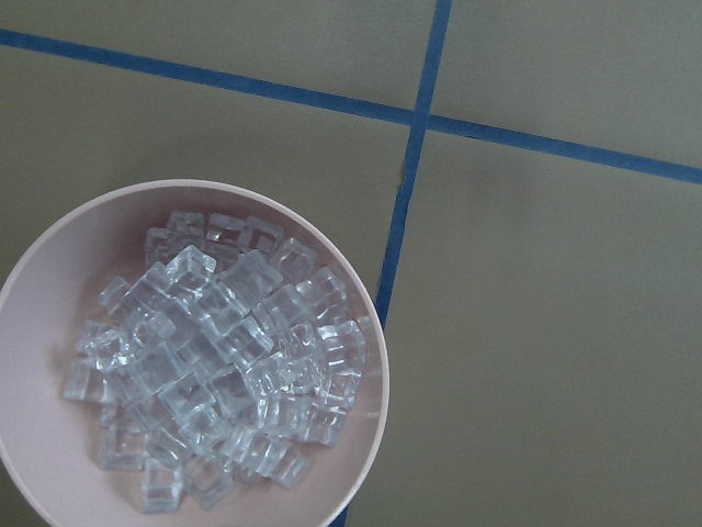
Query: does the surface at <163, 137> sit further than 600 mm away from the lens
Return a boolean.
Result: false
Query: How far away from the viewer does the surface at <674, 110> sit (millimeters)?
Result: About 337 mm.
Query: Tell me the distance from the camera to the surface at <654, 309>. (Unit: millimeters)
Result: Depth: 346 mm.
